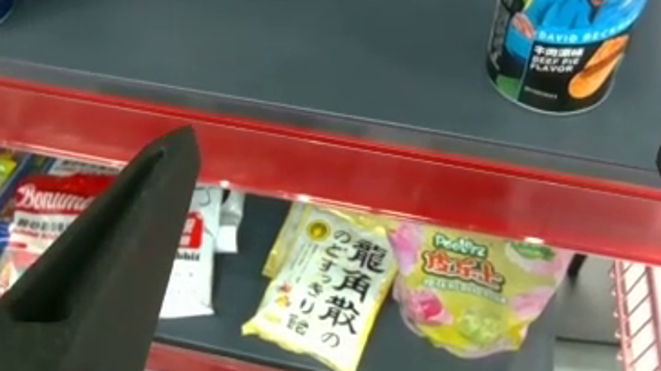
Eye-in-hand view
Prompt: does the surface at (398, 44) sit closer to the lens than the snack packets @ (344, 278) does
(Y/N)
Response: Y.

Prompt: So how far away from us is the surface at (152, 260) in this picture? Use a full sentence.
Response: The surface at (152, 260) has a depth from the camera of 4.0 in.

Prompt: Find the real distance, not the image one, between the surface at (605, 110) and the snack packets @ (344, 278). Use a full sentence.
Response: Going straight from the surface at (605, 110) to the snack packets @ (344, 278) covers 17.0 in.

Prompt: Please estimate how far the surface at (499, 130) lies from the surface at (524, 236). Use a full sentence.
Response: Measured point to point, the surface at (499, 130) and the surface at (524, 236) are 2.1 in apart.

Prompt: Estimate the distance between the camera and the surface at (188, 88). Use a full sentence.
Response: Measured from the camera, the surface at (188, 88) is 11.8 in away.

